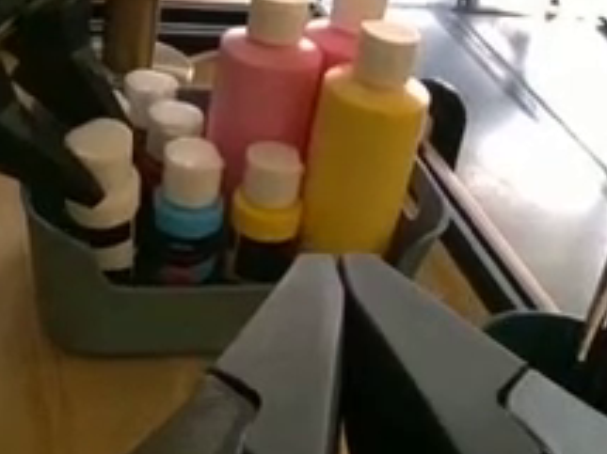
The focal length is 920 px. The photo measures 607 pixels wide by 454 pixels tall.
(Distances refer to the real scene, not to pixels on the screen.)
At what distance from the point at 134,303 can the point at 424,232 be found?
0.144 metres

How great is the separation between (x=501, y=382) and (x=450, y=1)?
11.764 ft

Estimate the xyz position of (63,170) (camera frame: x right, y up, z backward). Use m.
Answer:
(-0.099, 0.023, -0.373)

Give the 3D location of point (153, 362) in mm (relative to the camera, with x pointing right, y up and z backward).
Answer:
(-72, -64, -445)

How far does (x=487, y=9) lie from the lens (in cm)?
348.7

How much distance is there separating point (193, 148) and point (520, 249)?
183.8 centimetres

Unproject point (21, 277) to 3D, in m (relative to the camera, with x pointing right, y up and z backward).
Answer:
(-0.148, -0.026, -0.478)

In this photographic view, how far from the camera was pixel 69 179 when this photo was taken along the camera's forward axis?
376 millimetres

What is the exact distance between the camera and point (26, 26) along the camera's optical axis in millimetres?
390

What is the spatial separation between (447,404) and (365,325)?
0.018 m

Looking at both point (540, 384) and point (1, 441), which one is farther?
point (1, 441)

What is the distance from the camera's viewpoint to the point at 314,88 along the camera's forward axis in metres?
0.431

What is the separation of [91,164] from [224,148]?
8.2 centimetres

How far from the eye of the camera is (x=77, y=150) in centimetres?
37.9

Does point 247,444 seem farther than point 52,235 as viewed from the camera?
No

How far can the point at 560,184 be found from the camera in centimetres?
245.0

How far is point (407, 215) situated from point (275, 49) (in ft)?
0.362

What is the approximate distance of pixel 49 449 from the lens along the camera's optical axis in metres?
0.393

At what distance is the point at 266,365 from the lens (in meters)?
0.077

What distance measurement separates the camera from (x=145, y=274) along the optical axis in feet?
1.421

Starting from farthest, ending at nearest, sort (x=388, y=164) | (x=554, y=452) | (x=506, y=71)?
(x=506, y=71) → (x=388, y=164) → (x=554, y=452)

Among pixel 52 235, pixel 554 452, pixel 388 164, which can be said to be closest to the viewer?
pixel 554 452

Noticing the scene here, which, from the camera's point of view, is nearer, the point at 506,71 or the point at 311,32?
the point at 311,32
